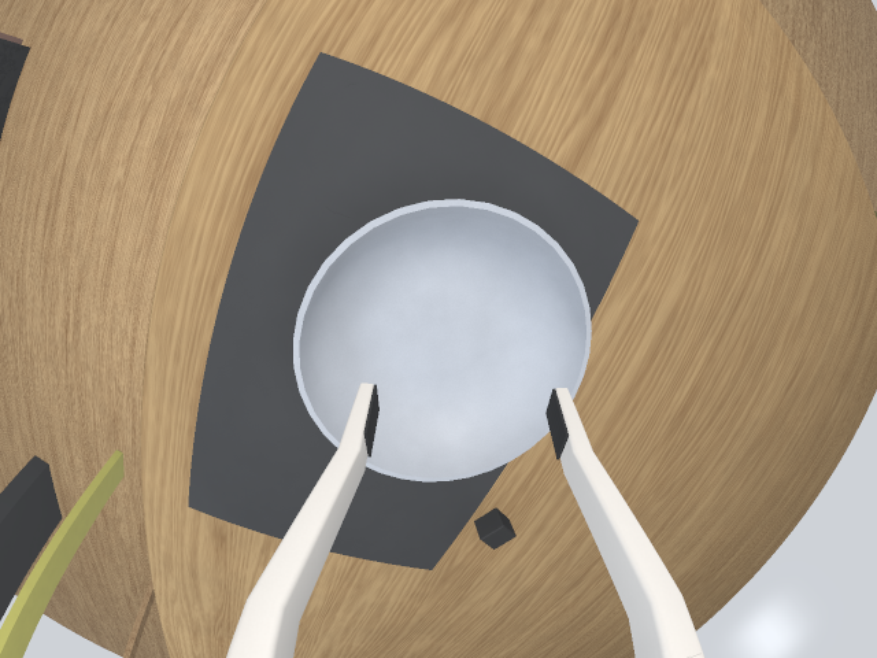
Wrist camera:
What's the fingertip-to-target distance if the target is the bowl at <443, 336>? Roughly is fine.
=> 77 mm
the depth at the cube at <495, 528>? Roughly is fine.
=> 257 mm
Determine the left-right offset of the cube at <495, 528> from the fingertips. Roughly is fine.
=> right by 32 mm
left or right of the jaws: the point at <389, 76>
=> left
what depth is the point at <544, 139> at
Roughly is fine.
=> 190 mm
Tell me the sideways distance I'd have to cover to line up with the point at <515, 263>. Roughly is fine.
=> right by 29 mm
